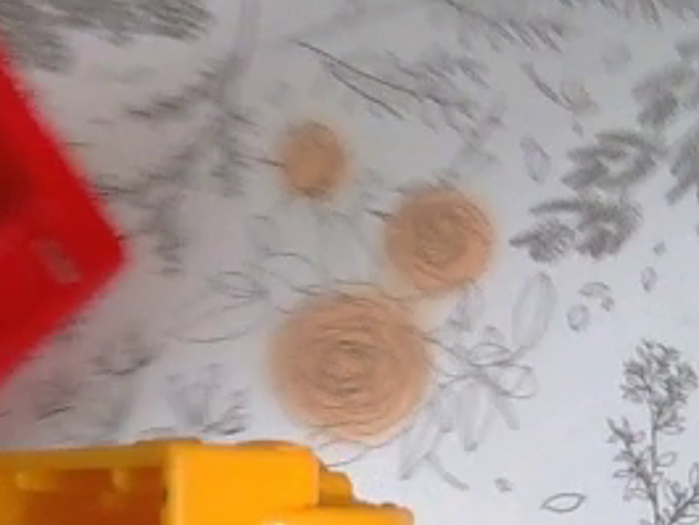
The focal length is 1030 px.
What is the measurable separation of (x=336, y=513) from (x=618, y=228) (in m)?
0.223

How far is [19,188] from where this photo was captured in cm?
21.7

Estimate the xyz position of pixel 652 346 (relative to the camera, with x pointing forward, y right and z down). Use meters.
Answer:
(0.272, 0.075, 0.022)

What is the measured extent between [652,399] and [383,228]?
0.079m

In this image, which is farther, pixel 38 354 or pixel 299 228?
pixel 299 228

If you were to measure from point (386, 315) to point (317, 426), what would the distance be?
0.034m

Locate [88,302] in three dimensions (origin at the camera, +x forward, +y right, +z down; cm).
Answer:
(22.9, -5.9, 0.9)

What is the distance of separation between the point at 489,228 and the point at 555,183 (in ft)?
0.073

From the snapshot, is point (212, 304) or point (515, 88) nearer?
point (212, 304)

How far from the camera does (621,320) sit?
273 mm

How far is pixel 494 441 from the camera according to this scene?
0.842 feet

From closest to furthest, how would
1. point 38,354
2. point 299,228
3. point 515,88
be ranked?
point 38,354 < point 299,228 < point 515,88

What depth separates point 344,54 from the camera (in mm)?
290

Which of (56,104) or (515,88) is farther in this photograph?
(515,88)

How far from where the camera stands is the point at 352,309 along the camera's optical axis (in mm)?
264

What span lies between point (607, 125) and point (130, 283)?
133 mm

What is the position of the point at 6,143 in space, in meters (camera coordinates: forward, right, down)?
(0.206, -0.070, -0.025)

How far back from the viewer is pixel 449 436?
10.06 inches

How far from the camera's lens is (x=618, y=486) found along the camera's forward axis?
0.257 metres

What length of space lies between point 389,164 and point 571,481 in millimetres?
93

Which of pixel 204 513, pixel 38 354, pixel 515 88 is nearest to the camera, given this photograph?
pixel 204 513

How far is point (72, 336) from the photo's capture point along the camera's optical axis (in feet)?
0.820

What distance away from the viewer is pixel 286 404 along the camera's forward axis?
0.252m
